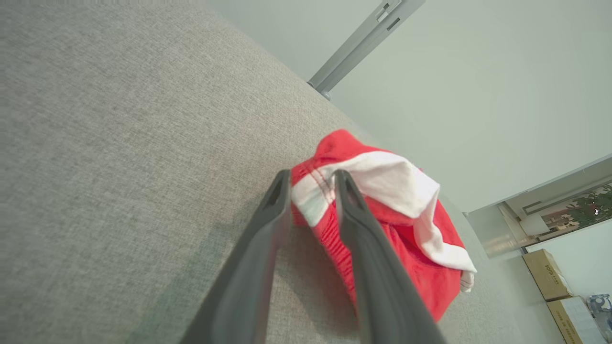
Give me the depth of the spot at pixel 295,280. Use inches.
5.8 inches.
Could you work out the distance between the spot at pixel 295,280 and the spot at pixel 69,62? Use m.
0.180 meters.
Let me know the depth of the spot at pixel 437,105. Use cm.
68.4 centimeters.
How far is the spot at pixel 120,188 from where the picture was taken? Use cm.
11.0 centimeters.
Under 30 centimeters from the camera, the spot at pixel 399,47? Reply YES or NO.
NO.
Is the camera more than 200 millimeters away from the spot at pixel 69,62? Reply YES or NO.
NO.
